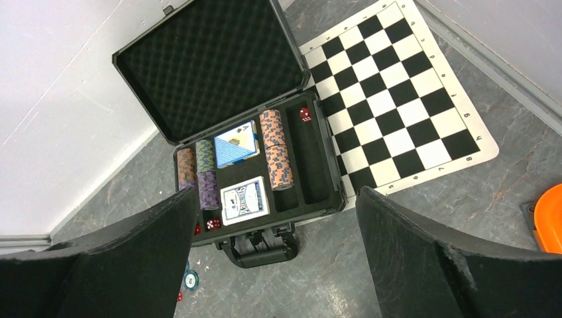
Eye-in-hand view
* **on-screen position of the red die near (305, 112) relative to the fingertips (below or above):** above
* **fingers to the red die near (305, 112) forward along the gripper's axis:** 29.1 centimeters
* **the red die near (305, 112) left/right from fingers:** 4.5 centimeters to the right
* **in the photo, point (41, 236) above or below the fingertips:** below
